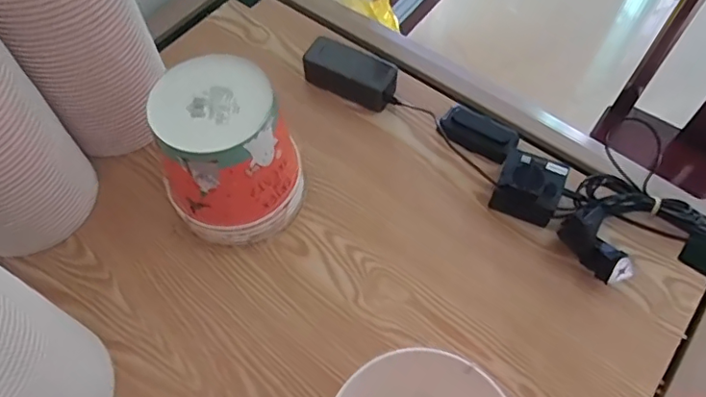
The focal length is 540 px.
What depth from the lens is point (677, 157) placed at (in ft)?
4.013

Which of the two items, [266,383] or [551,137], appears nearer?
[266,383]

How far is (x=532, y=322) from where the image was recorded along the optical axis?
62.4cm

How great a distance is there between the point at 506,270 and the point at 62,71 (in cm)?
56.8

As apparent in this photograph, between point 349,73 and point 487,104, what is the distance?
0.683 ft

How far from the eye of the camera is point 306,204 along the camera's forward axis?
705 millimetres

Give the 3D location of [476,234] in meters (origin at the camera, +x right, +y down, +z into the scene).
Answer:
(0.154, 0.044, 0.678)

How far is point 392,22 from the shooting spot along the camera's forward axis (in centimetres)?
121.7

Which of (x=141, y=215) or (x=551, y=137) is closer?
(x=141, y=215)

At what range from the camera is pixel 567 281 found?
650 millimetres

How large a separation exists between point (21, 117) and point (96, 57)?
10.9 cm

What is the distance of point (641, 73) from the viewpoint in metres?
1.389

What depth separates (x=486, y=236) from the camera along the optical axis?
67.7cm

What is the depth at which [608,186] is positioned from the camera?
690mm

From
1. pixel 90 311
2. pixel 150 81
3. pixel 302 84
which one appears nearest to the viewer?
pixel 90 311

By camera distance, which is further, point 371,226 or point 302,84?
point 302,84

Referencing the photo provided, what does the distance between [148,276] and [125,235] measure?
0.065 metres

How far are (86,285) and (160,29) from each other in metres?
0.483

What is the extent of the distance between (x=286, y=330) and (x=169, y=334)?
13.1 cm

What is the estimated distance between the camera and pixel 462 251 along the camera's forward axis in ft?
2.179

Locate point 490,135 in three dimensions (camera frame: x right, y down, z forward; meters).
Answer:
(0.183, -0.085, 0.727)

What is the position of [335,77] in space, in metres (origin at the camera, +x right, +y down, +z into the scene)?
(-0.025, -0.168, 0.757)

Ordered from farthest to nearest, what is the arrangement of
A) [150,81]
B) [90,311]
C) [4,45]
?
[150,81]
[90,311]
[4,45]
